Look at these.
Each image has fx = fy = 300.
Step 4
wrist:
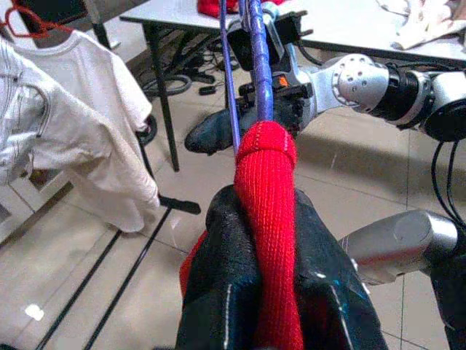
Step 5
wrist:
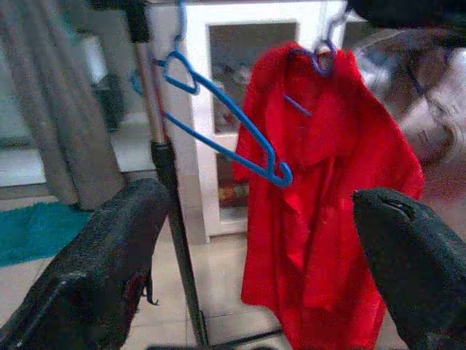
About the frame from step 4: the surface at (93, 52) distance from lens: 60.0 cm
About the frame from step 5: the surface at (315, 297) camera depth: 50.8 cm
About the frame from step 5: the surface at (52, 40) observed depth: 84.5 cm
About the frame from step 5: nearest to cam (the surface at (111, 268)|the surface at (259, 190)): The surface at (111, 268)
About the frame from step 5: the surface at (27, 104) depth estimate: 92.4 cm
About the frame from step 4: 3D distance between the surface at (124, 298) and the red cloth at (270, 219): 101.6 cm
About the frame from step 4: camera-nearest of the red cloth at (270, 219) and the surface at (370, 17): The red cloth at (270, 219)
